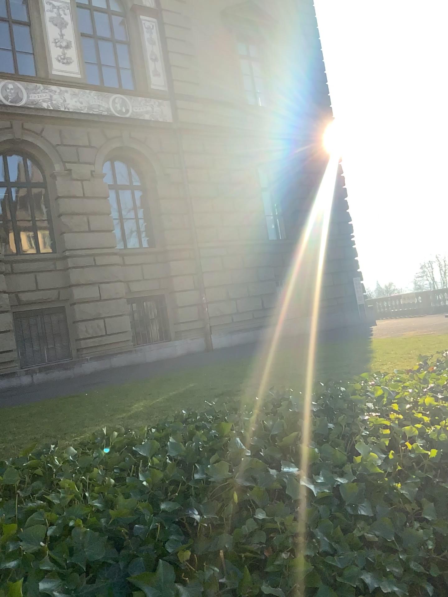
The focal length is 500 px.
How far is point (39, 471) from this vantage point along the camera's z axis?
1277mm

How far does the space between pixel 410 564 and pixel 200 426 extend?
0.65 meters

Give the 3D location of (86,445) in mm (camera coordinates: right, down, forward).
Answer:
(-385, 433, 1401)

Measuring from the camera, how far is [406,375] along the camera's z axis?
1840 millimetres

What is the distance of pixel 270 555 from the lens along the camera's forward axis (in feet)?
2.93

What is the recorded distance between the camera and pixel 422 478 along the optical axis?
1.16m

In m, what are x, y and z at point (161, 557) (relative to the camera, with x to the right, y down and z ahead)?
(-0.11, 0.47, 0.88)

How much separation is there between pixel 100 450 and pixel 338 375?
37.5 inches

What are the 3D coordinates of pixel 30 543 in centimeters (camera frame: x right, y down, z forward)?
(-34, 44, 88)

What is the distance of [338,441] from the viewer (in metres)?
1.27

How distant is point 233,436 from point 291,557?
40 cm

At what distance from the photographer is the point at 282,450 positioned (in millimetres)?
1247

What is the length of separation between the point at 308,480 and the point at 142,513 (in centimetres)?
36

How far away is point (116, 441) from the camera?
1.47 m

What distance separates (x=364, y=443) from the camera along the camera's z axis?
1.27 m

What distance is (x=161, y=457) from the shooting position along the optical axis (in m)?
1.18
